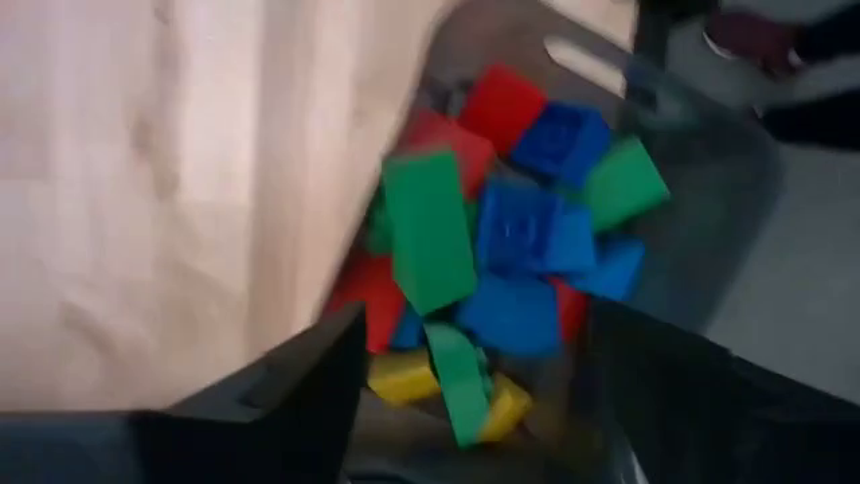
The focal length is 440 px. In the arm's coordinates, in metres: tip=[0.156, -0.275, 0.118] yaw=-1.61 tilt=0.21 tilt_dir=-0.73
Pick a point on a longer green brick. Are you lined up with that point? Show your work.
Longer green brick: pixel (432, 230)
Spot straight below the gripper: (439, 266)
Error right in the image ≈ -0.003 m
Error up in the image ≈ 0.014 m
Image right, in the arm's axes = (cos(yaw), sin(yaw)) = (cos(-1.61), sin(-1.61)) = (-0.039, -0.999)
Image up, in the arm's axes = (-sin(yaw), cos(yaw)) = (0.999, -0.039)
Move = error right · image right + error up · image up = -0.003 · (-0.039, -0.999) + 0.014 · (0.999, -0.039) = (0.014, 0.002) m
New position = tip + move = (0.156, -0.275) + (0.014, 0.002) = (0.170, -0.273) m
Length of the move = √(0.014² + 0.002²) = 0.014 m
Lined up (within 0.02 m)? 0.014 < 0.02, so yes
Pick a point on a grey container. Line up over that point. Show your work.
Grey container: pixel (699, 269)
Spot straight below the gripper: (439, 266)
Error right in the image ≈ 0.108 m
Error up in the image ≈ -0.004 m
Image right, in the arm's axes = (cos(yaw), sin(yaw)) = (cos(-1.61), sin(-1.61)) = (-0.039, -0.999)
Image up, in the arm's axes = (-sin(yaw), cos(yaw)) = (0.999, -0.039)
Move = error right · image right + error up · image up = 0.108 · (-0.039, -0.999) + (-0.004) · (0.999, -0.039) = (-0.008, -0.108) m
New position = tip + move = (0.156, -0.275) + (-0.008, -0.108) = (0.148, -0.383) m
Length of the move = √((-0.008)² + (-0.108)²) = 0.108 m
Lined up already (within 0.02 m)? 0.108 ≥ 0.02, so no
